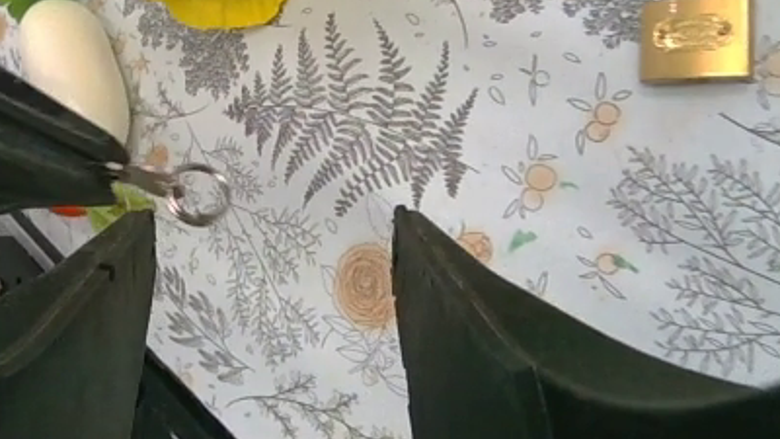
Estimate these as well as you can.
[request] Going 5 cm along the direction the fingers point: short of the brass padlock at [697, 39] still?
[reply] Yes.
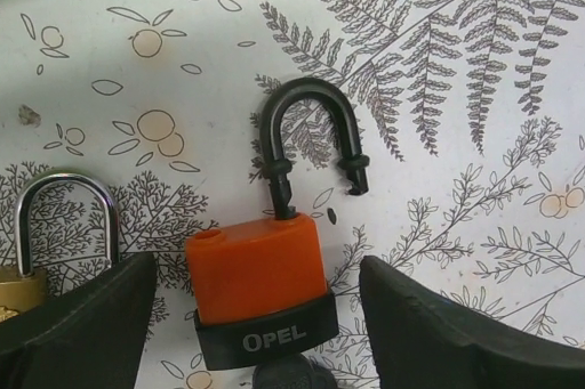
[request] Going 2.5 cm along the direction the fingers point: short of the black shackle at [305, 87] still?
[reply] Yes.
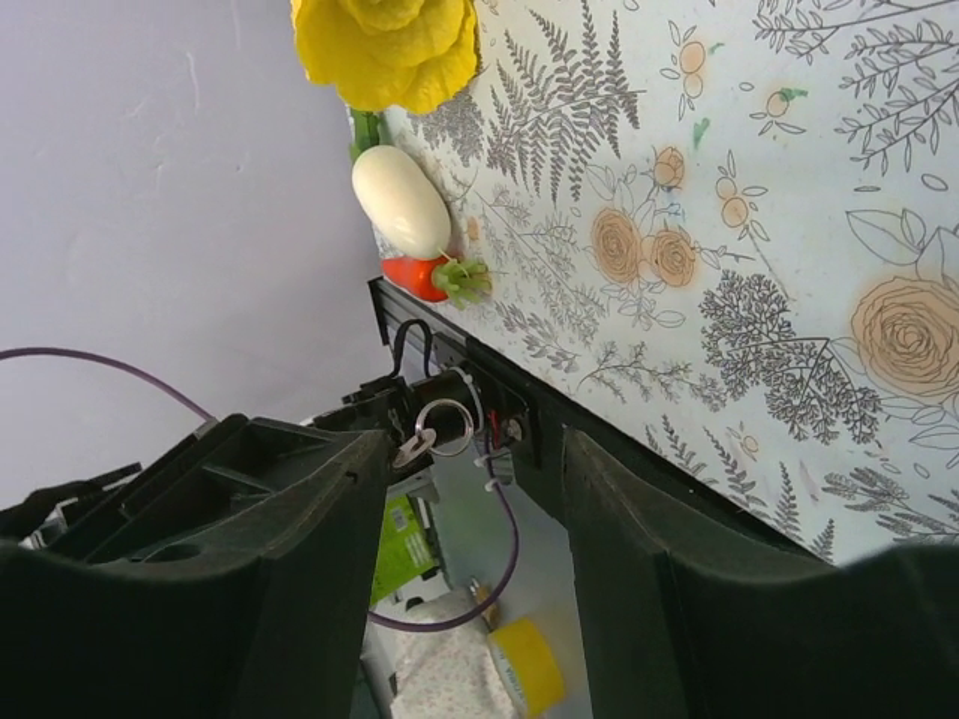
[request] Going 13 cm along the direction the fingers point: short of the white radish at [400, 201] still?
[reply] Yes.
